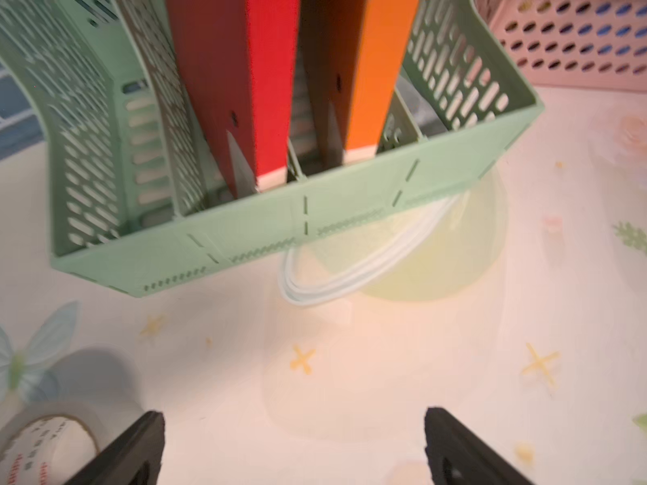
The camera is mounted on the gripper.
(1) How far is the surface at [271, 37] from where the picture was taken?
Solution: 0.102 m
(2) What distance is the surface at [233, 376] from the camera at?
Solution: 0.211 m
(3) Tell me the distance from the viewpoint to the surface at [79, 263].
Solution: 0.154 m
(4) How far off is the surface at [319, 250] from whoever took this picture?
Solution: 0.248 m
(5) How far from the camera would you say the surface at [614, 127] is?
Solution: 0.300 m
